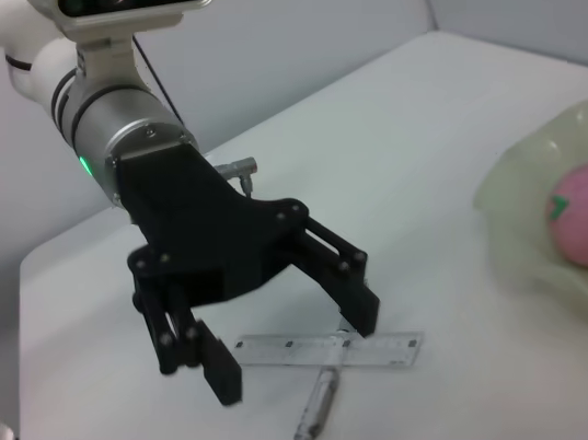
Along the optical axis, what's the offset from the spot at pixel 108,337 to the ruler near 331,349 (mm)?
-133
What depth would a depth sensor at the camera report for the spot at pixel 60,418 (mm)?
523
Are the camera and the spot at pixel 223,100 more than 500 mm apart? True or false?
True.
